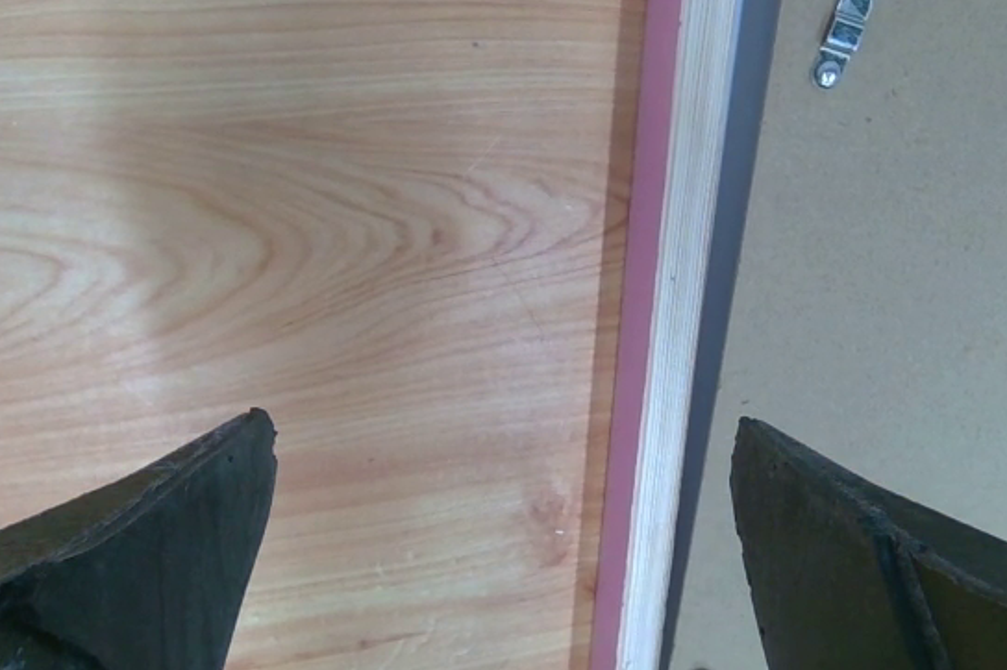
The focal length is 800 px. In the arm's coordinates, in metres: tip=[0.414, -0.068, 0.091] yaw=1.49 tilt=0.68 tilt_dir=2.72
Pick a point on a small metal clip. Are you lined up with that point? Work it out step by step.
Small metal clip: at (843, 36)
Where the gripper would land if lowered straight down: (425, 331)
Gap right in the picture ~ 0.122 m
Gap up in the picture ~ 0.083 m
Picture right, in the arm's axes = (cos(yaw), sin(yaw)) = (cos(1.49), sin(1.49)) = (0.081, 0.997)
Picture up, in the arm's axes = (-sin(yaw), cos(yaw)) = (-0.997, 0.081)
Move = gap right * picture right + gap up * picture up = 0.122 * (0.081, 0.997) + 0.083 * (-0.997, 0.081) = (-0.073, 0.128) m
Goal = tip + move = (0.414, -0.068) + (-0.073, 0.128) = (0.341, 0.060) m
Distance to move = sqrt((-0.073)**2 + 0.128**2) = 0.147 m
Lined up (within 0.02 m)? 0.147 >= 0.02, so no
